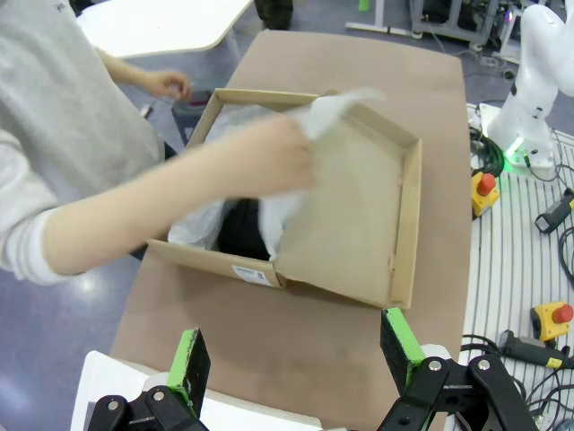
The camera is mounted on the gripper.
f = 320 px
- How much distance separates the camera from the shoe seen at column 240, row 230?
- around 55.1 cm
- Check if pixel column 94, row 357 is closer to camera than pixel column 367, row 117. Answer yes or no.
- yes
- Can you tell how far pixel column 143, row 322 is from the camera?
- around 54.5 cm
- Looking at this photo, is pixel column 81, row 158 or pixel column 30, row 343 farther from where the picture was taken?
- pixel column 30, row 343
